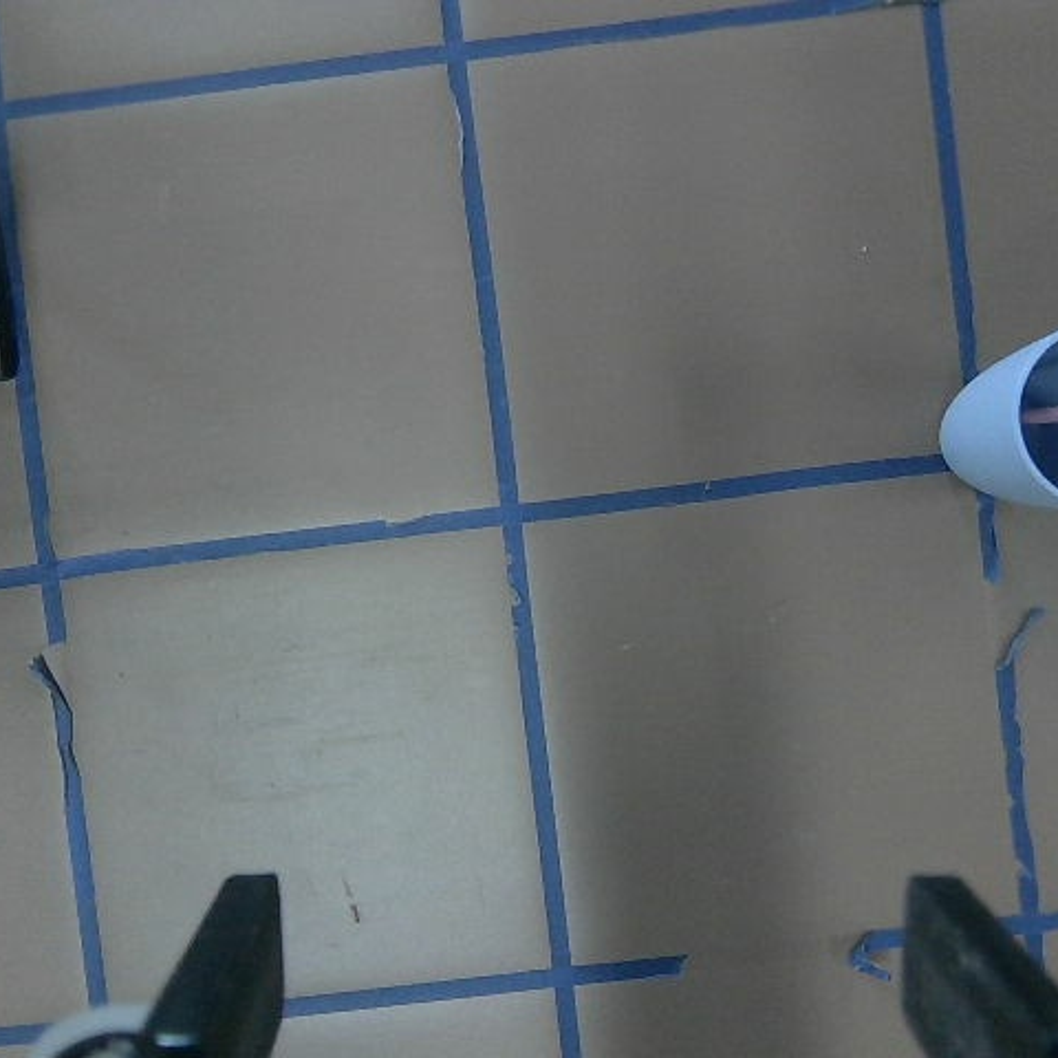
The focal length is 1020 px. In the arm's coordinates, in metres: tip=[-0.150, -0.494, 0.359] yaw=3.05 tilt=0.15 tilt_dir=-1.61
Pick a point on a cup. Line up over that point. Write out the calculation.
Cup: pixel (1015, 430)
Where the gripper would land: (543, 673)
Gap right in the picture ≈ 0.194 m
Gap up in the picture ≈ 0.105 m
Picture right, in the arm's axes = (cos(yaw), sin(yaw)) = (cos(3.05), sin(3.05)) = (-0.996, 0.091)
Picture up, in the arm's axes = (-sin(yaw), cos(yaw)) = (-0.091, -0.996)
Move = gap right × picture right + gap up × picture up = 0.194 × (-0.996, 0.091) + 0.105 × (-0.091, -0.996) = (-0.203, -0.087) m
New position = tip + move = (-0.150, -0.494) + (-0.203, -0.087) = (-0.353, -0.581) m
Distance to move = √((-0.203)² + (-0.087)²) = 0.221 m
Lined up before the move (within 0.02 m)? 0.221 ≥ 0.02, so no
